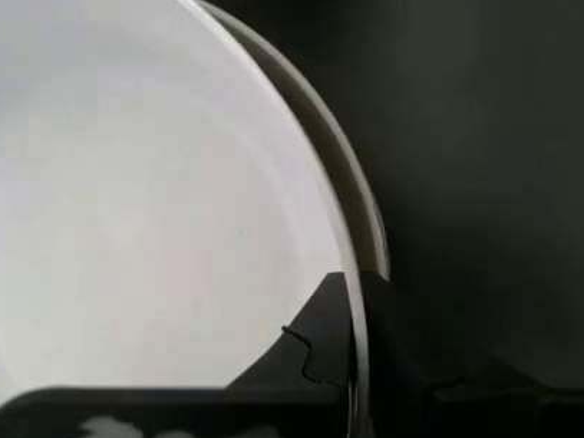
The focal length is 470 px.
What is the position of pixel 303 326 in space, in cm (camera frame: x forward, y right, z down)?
(7.5, 0.2, 1.7)

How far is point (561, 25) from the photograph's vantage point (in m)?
0.212

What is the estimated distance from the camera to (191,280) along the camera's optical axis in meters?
0.147

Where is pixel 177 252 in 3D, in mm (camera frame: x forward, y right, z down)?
(148, -36, 10)

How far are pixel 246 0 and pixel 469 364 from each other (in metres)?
0.258

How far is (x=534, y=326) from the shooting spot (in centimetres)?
20.6

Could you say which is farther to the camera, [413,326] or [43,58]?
[43,58]

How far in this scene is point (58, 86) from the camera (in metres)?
0.145

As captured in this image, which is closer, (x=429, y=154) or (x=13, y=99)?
(x=13, y=99)

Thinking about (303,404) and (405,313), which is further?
(405,313)

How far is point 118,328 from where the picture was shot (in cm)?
15.4

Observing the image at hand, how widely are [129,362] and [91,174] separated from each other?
6.3 cm

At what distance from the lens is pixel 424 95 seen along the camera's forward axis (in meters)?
0.231

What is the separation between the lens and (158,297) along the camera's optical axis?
0.493 feet

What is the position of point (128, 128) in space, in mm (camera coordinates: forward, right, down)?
(145, -51, -28)

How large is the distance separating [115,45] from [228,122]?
3.9 cm

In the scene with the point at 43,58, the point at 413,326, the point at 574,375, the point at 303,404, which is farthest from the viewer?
the point at 574,375

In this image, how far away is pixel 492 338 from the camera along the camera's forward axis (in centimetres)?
21.1

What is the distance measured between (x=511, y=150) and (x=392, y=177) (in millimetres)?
57

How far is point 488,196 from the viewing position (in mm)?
217

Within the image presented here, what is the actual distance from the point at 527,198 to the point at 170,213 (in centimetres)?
16.1

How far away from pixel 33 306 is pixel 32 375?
0.077 ft

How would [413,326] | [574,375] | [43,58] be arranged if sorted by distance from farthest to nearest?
[574,375]
[43,58]
[413,326]
